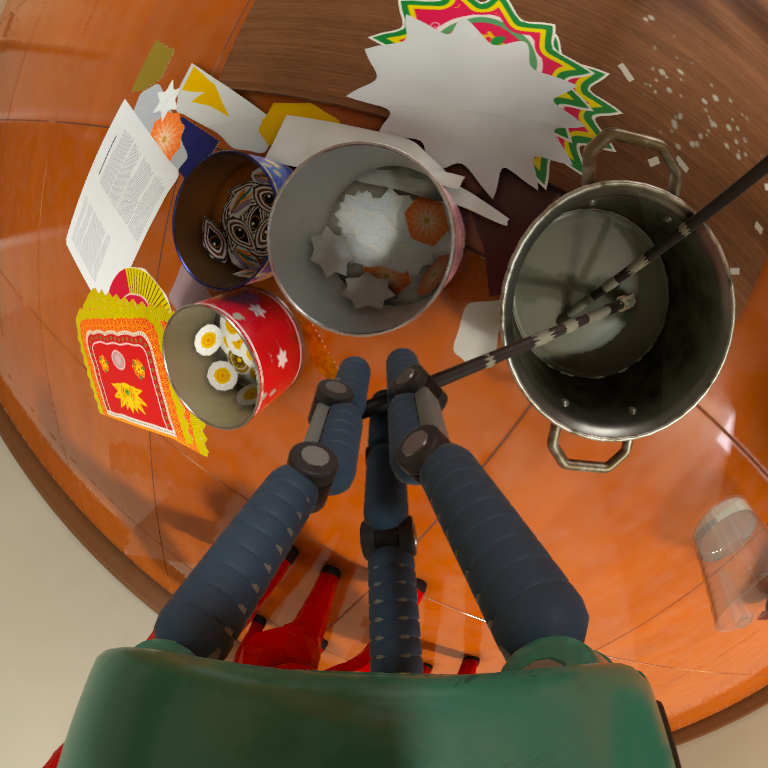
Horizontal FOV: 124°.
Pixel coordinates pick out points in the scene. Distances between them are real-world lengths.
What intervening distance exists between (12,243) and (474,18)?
1130 mm

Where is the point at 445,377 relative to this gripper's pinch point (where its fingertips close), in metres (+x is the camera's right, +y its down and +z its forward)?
(0.031, -0.005, 0.002)

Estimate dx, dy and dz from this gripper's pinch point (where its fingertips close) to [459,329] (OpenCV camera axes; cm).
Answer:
(7.2, -5.3, 15.3)

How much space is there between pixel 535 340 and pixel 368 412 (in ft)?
0.35

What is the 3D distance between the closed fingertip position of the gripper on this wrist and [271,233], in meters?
0.15

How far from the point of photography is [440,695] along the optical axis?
0.064ft

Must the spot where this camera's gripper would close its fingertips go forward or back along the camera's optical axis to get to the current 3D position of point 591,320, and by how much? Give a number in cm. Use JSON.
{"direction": "forward", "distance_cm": 4.1}

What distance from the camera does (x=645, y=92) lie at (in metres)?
0.17

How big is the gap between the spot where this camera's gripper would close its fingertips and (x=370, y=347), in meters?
0.19

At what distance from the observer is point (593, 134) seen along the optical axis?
0.21 meters

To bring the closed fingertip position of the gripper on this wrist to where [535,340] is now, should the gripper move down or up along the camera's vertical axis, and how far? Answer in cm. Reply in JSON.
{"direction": "up", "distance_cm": 2.7}

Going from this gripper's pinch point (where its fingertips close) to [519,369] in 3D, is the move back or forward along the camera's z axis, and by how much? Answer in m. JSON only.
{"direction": "forward", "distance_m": 0.042}

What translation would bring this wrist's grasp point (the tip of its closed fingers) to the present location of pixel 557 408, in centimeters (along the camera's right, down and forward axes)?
(11.8, 1.4, 5.0)

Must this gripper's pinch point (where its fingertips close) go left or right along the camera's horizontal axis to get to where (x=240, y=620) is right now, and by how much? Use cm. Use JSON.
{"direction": "left", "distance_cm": 2.7}

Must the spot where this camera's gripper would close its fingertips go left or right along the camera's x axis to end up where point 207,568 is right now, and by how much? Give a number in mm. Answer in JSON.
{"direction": "left", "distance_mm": 34}

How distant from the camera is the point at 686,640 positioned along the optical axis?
411 mm

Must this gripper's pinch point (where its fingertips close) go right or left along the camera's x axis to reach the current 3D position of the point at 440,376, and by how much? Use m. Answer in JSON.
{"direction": "right", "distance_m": 0.029}

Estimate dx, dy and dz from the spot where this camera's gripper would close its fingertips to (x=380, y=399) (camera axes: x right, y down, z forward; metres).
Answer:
(0.000, 0.005, -0.008)

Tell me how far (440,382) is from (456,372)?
1.0 cm

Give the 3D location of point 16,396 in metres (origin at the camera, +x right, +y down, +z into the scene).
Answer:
(-1.460, 0.050, 0.861)
